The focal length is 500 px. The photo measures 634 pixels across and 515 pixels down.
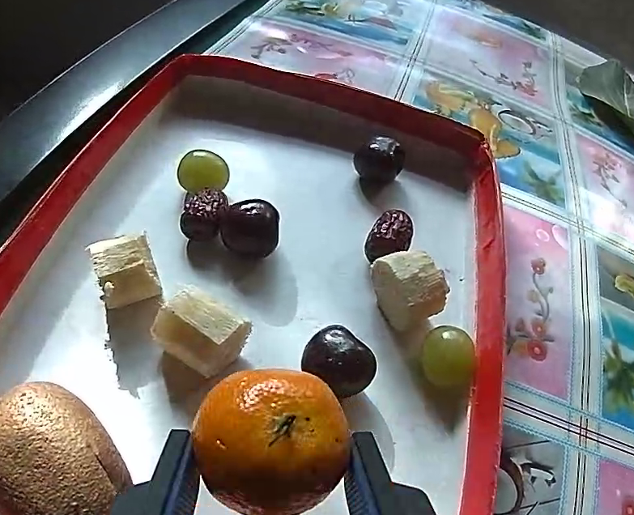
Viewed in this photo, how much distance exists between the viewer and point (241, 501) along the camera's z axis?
10.0cm

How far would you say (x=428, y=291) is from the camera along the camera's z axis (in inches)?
8.11

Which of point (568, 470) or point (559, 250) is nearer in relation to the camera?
point (568, 470)

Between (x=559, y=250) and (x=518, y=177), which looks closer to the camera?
(x=559, y=250)

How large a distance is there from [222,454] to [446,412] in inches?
4.99

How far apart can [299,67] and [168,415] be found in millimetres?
290

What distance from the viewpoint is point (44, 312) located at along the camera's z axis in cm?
19.4

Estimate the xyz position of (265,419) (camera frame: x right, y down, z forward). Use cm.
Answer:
(-1.1, 3.4, 10.1)

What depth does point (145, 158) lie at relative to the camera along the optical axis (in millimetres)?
267

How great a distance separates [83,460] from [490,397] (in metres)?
0.147

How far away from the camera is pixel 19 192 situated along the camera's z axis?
0.774 feet

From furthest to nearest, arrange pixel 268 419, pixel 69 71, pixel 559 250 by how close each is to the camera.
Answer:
1. pixel 69 71
2. pixel 559 250
3. pixel 268 419

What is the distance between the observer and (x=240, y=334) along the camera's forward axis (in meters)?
0.182

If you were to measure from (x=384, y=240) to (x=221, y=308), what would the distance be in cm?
8.8

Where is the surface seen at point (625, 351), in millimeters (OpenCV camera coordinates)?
(179, 48, 244)

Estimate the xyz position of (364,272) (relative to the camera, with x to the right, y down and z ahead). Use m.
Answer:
(0.023, 0.007, 0.240)

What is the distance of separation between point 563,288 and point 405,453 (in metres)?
0.148

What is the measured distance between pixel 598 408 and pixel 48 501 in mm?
243

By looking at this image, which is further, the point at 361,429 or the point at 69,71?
the point at 69,71

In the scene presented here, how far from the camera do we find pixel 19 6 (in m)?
1.370

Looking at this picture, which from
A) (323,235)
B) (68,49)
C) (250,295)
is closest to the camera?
(250,295)

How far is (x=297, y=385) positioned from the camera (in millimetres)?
111

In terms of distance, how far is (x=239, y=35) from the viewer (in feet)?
1.308
